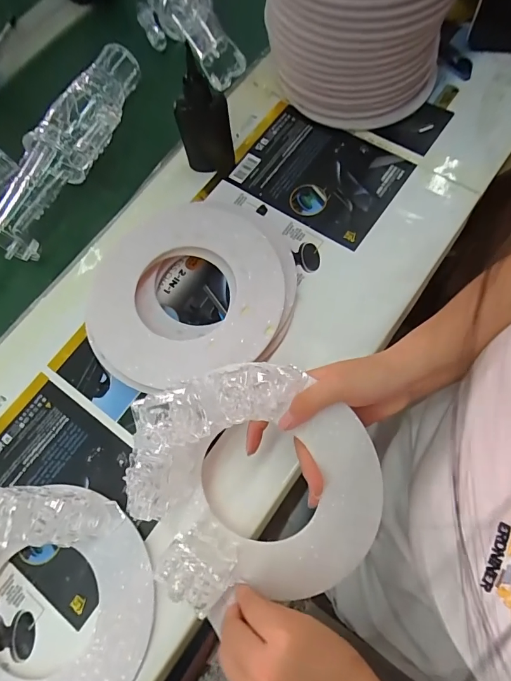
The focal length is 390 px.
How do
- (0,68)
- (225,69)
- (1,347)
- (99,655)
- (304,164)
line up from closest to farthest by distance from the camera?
(99,655), (1,347), (304,164), (225,69), (0,68)

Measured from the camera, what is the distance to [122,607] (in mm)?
342

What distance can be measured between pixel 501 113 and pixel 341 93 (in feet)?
0.71

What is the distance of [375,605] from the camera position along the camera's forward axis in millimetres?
396

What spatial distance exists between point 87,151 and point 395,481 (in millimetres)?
492

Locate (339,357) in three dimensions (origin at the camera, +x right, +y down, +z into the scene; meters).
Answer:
(0.088, 0.018, 0.411)

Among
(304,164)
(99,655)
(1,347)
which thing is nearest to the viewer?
(99,655)

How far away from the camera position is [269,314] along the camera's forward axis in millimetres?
379

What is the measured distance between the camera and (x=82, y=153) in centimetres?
44.3

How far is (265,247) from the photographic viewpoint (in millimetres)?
396

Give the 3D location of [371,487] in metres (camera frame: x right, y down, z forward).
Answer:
(0.089, 0.112, 0.301)

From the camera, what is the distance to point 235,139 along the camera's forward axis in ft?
1.64

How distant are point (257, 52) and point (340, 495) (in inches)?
30.97

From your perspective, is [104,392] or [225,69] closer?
[104,392]

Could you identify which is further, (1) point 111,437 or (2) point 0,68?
(2) point 0,68

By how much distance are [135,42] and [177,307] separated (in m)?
0.45

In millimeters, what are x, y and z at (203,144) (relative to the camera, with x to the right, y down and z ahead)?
(-59, -221, 445)

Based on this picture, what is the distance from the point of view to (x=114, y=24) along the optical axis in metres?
0.65

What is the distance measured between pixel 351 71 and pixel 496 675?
51.9 cm

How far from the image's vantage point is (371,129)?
1.586 feet

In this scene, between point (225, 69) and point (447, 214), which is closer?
point (447, 214)

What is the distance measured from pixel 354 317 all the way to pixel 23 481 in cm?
36.9

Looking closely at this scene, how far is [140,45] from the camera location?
0.58 m
